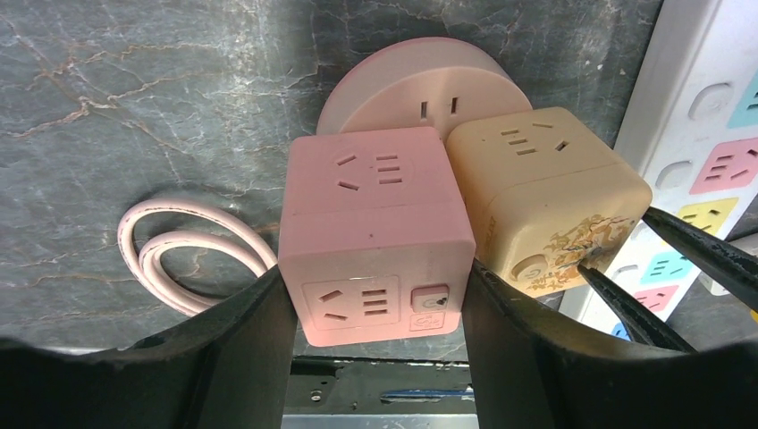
<question>Planning a pinch grasp on the pink cube socket at (377, 245): how wide is it?
A) 251 mm
B) 119 mm
C) 56 mm</question>
<answer>C</answer>
<question>Camera-to-power strip at (687, 134) range?
A) 501 mm
B) 109 mm
C) 302 mm
D) 182 mm</question>
<answer>D</answer>
<question>Along the viewing direction, how far away is the pink cube socket at (377, 245)?
A) 111 mm
B) 63 mm
C) 35 mm</question>
<answer>A</answer>
